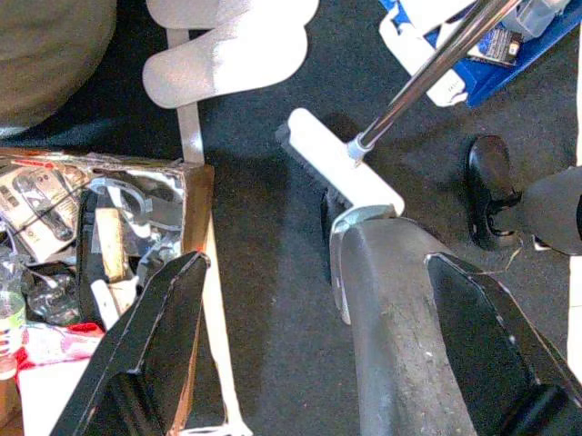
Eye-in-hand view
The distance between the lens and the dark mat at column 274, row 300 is 64.9 centimetres.
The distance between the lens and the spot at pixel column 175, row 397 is 8.1 centimetres.
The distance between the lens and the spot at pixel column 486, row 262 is 65.0 centimetres.
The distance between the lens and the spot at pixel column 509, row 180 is 60.3 centimetres.
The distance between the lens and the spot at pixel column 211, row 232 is 63.0 centimetres.
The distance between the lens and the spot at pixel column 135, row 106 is 59.4 centimetres.
